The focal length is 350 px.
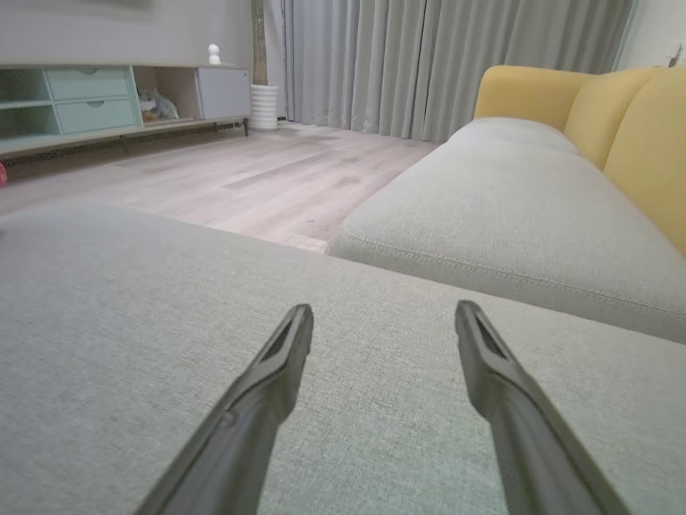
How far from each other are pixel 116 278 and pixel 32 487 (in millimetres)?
184

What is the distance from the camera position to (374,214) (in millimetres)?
567

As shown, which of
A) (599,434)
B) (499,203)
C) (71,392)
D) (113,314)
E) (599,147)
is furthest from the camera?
(599,147)

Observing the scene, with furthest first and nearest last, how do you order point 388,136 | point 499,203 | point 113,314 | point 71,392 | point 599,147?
point 388,136, point 599,147, point 499,203, point 113,314, point 71,392

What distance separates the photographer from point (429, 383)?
8.10 inches

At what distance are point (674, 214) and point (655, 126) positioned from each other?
0.389 m

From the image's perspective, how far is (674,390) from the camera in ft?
0.676

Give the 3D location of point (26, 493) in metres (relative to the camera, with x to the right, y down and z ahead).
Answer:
(-0.136, 0.100, 0.149)

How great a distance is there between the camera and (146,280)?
307 millimetres

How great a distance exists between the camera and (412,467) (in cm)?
15.7

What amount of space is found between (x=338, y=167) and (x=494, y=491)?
7.550 feet

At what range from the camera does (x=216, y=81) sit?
2637 millimetres

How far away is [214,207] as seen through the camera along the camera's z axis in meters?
1.574

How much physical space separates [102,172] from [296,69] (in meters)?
2.495

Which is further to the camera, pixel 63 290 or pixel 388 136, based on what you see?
pixel 388 136

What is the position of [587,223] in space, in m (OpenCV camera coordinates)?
(0.401, -0.057, 0.547)

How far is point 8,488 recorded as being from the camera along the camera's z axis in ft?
0.493

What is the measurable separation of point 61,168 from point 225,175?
0.853 metres

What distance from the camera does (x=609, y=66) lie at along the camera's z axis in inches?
108.23

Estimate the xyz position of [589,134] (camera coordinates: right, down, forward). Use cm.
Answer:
(106.4, -53.4, 145.4)

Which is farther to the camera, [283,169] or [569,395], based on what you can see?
[283,169]

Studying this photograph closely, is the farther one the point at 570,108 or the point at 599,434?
the point at 570,108

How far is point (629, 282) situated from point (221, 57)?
347.7cm
